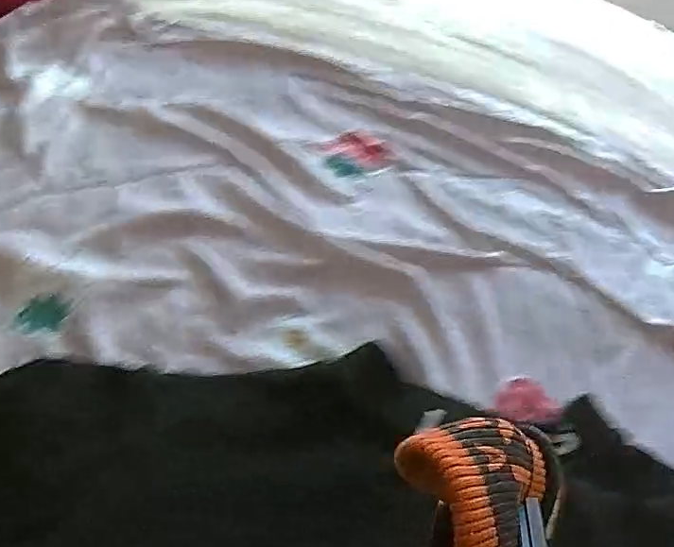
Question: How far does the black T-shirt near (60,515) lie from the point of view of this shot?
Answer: 209 mm

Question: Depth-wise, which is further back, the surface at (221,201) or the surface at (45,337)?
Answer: The surface at (221,201)

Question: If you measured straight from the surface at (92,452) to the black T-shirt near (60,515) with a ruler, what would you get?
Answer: 33 mm

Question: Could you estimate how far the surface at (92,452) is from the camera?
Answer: 234 mm

